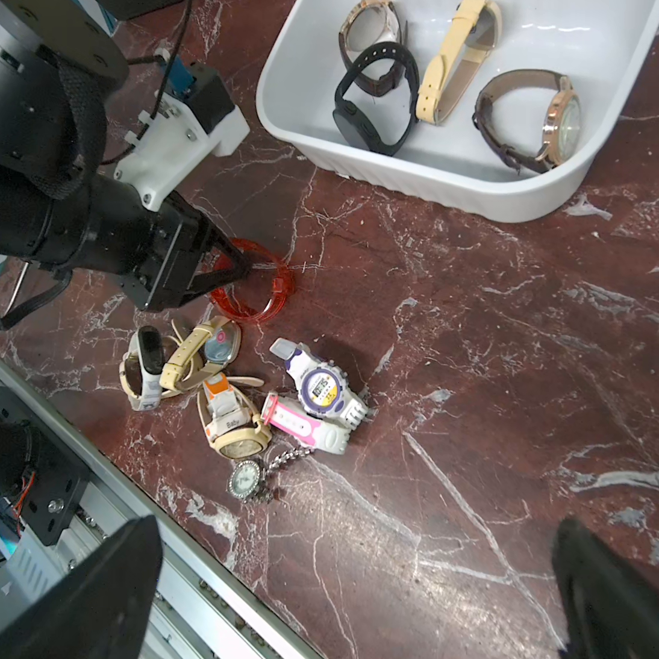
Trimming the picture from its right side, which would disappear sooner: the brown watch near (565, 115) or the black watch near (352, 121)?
the brown watch
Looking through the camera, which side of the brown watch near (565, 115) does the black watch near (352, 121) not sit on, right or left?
right
